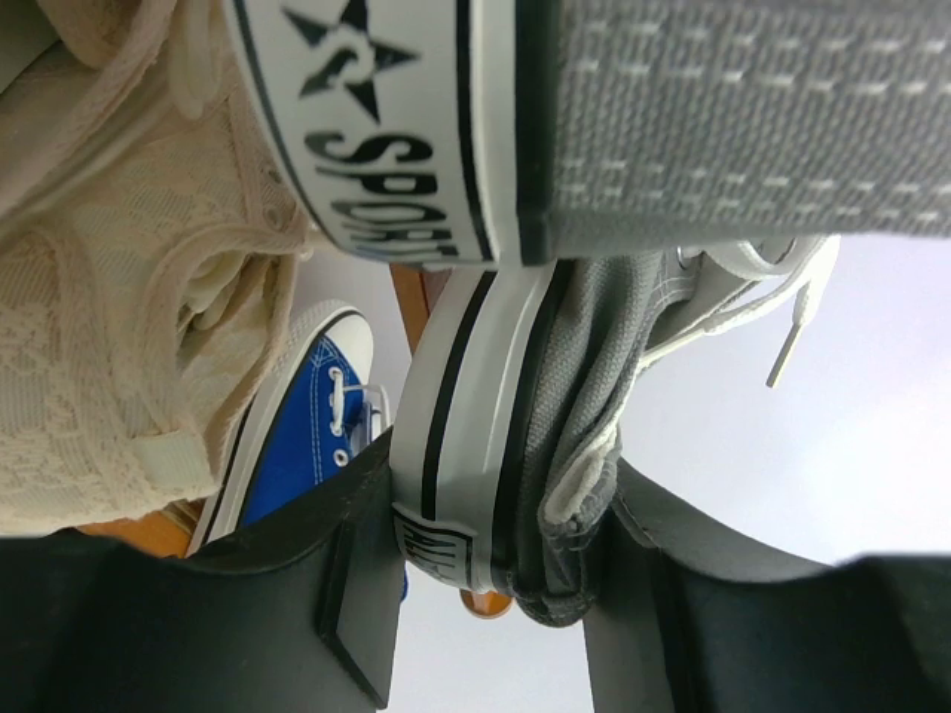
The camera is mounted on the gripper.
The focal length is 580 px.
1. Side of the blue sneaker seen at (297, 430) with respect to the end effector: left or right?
Left.
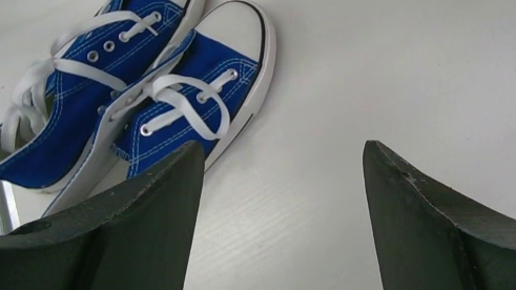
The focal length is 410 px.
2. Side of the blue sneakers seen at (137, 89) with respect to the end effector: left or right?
Left.
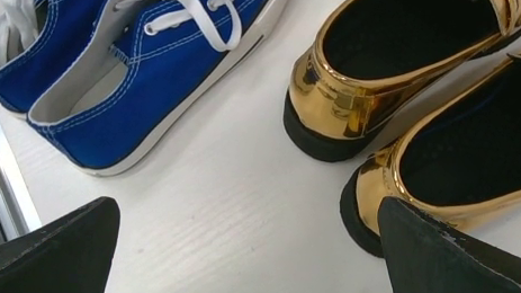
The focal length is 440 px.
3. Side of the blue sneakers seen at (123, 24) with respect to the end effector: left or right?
Left.
